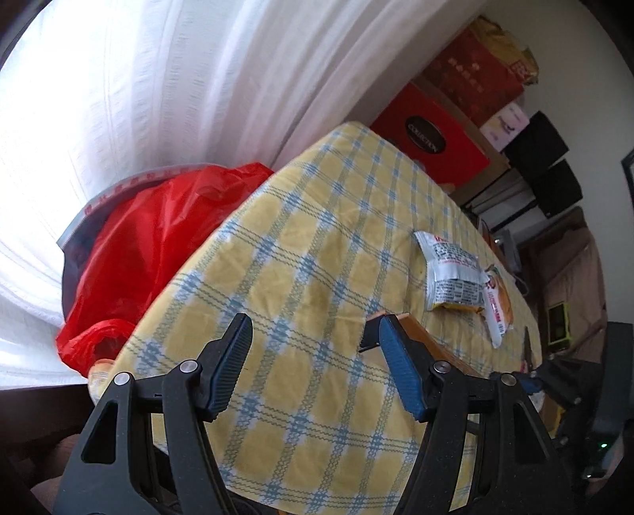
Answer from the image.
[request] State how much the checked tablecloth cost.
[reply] I can't tell the tablecloth's price from the photo.
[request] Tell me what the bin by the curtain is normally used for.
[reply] It is normally used for holding rubbish until it is thrown out.
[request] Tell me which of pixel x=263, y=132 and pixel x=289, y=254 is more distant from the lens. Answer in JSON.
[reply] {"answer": "pixel x=263, y=132"}
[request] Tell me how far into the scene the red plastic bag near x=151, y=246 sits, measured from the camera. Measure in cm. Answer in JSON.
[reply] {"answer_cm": 23.4}
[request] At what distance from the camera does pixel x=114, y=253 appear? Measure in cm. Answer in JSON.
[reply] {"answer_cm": 20.1}
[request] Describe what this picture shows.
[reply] A tilted view shows black gripper fingers in front of a table with a yellow and blue checked cloth and a few snack packets on it, with a bin lined with a red plastic bag beside a white curtain on the left and boxes stacked in the background.
